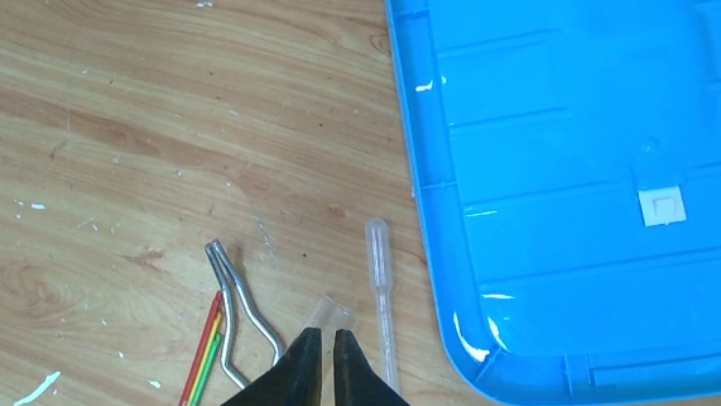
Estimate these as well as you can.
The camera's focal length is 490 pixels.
Which would be the incorrect pick if the instruction was 'take the one on the right in this view', the pipette @ (x=379, y=252) or the blue lid @ (x=581, y=109)? Answer: the pipette
Turn the picture a full 360 degrees. Is the pipette @ (x=379, y=252) now to the right or left of the blue lid @ (x=581, y=109)? Answer: left
If the picture were mirrored top-to-bottom, would the blue lid @ (x=581, y=109) then sit nearer the top edge than the pipette @ (x=379, y=252)? Answer: no
